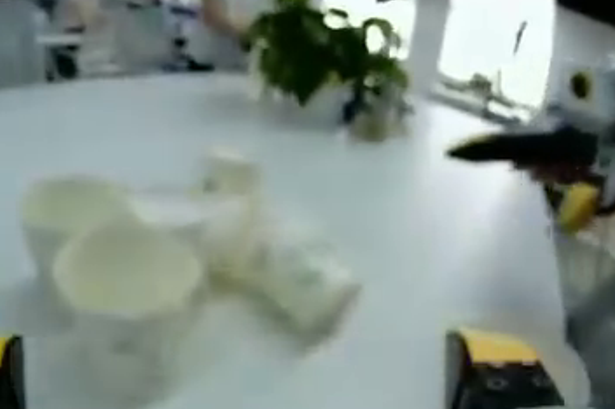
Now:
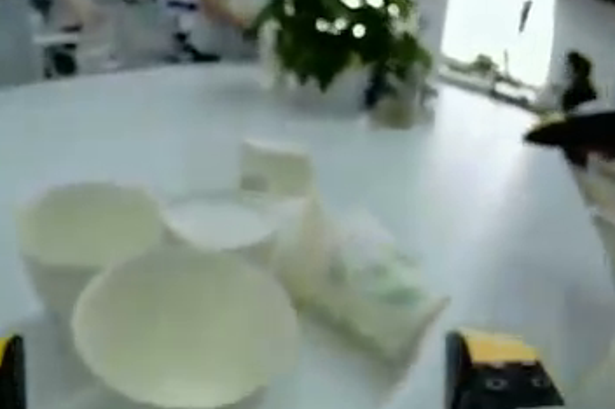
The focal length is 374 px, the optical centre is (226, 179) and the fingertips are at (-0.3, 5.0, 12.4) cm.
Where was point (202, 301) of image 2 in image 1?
[144, 260]
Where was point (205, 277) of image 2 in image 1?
[149, 244]
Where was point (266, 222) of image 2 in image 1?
[203, 212]
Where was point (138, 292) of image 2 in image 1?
[104, 250]
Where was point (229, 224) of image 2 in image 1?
[175, 212]
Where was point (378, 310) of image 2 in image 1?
[292, 288]
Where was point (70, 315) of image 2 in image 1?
[53, 266]
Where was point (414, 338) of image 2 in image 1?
[329, 316]
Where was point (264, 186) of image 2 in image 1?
[216, 187]
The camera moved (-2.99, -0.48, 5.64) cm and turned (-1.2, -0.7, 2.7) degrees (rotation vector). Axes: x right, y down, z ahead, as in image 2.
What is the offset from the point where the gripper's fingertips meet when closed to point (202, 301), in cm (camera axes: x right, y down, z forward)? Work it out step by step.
In image 1: (144, 260)
Lens distortion: too large to triangulate
Depth ≈ 13.1 cm
Right of the camera = (x - centre x) * depth / focal length = (202 - 226) * 13.1 / 374 = -0.8 cm
Down from the camera = (y - centre y) * depth / focal length = (301 - 179) * 13.1 / 374 = 4.3 cm
Offset = (right, down, depth) - fingertips = (-0.8, 4.3, 13.1) - (-0.3, 5.0, 12.4) = (-0.5, -0.7, 0.7) cm
Is that point where the fingertips would close? maybe
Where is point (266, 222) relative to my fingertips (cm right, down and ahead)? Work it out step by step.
In image 1: (203, 212)
Lens distortion: small
With the camera's turn undone = (203, 212) rotated by (1.2, 0.7, -2.7) degrees = (209, 205)
Shift in x = 209 - 266 = -57 px
Pixels from centre = 209 - 226 = -17 px
Depth = (focal length * move right - pixels from centre * move ahead) / shift = (374 * (-2.99) - (-17) * 5.64) / (-57) = (-1118.26 - (-95.88)) / (-57) = -1022.38 / (-57) = 17.9 cm
Right of the camera = (x - centre x) * depth / focal length = (266 - 226) * 17.9 / 374 = 1.9 cm
Down from the camera = (y - centre y) * depth / focal length = (222 - 179) * 17.9 / 374 = 2.1 cm
Offset = (right, down, depth) - fingertips = (1.9, 2.1, 17.9) - (-0.3, 5.0, 12.4) = (2.2, -2.9, 5.5) cm
Is that point where the fingertips would close? no
